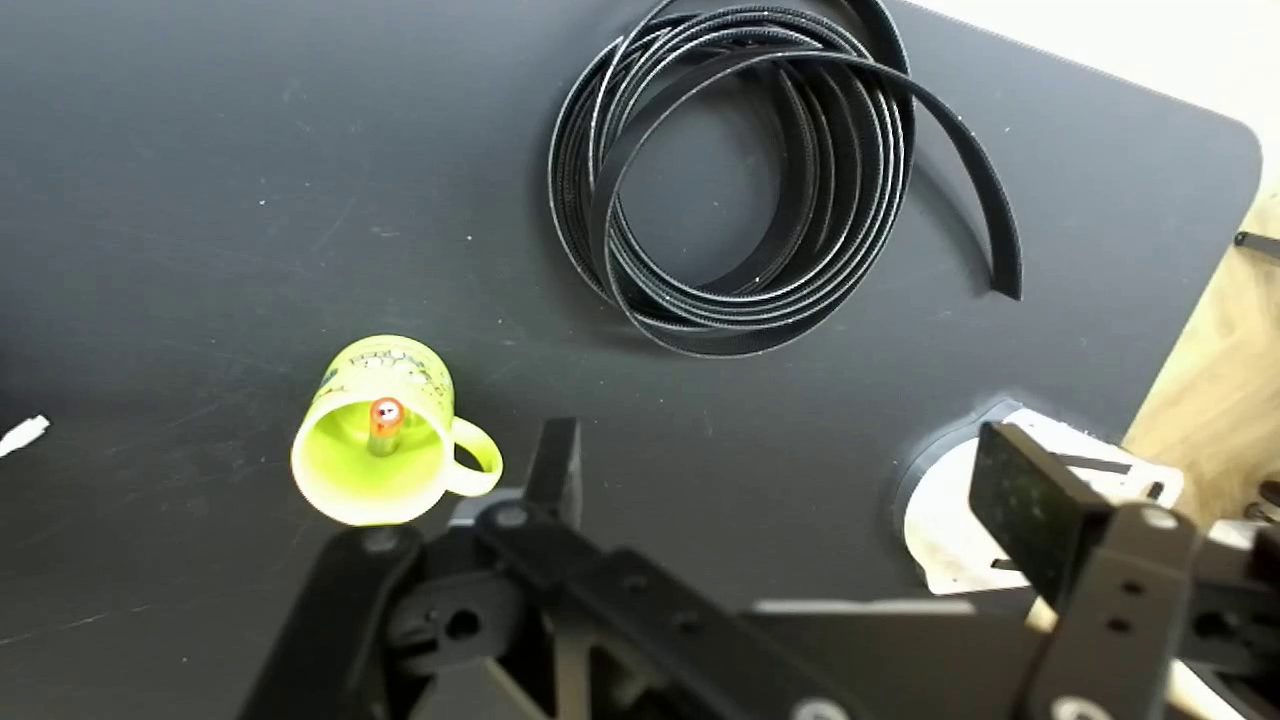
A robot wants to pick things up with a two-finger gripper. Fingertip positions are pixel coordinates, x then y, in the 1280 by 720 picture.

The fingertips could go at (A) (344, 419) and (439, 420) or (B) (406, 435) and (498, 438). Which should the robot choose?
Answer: B

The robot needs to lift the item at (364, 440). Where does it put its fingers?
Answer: [[297, 395], [460, 401]]

